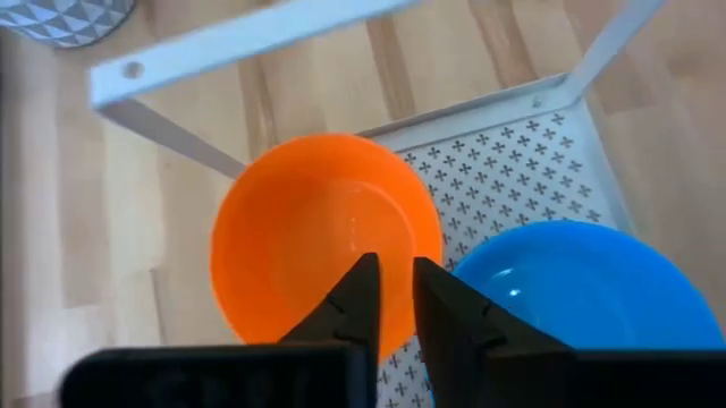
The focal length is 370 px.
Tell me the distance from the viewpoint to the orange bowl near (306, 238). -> 9.3 in.
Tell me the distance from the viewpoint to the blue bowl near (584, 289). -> 7.9 in.
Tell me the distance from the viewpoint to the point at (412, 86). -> 9.8 in.
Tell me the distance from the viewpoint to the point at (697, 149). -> 8.4 in.
